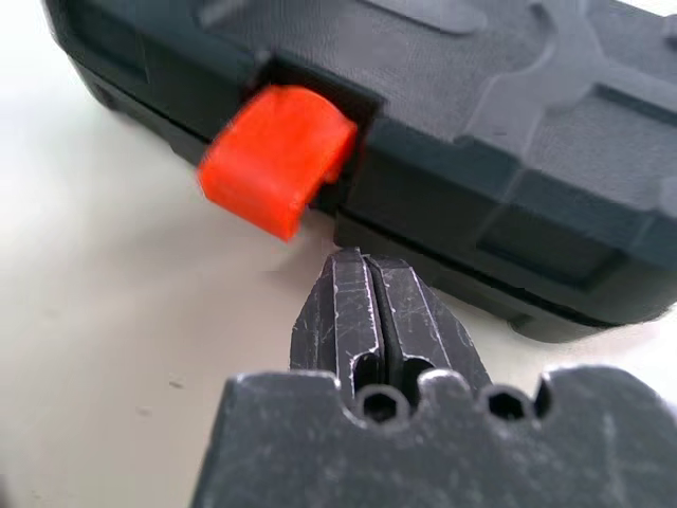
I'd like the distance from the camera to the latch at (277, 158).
97 millimeters.

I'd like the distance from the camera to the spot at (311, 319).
71 millimeters.

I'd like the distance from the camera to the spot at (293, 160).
97 millimeters.

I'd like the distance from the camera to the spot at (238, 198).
100 millimeters.

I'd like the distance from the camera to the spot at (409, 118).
97 millimeters.

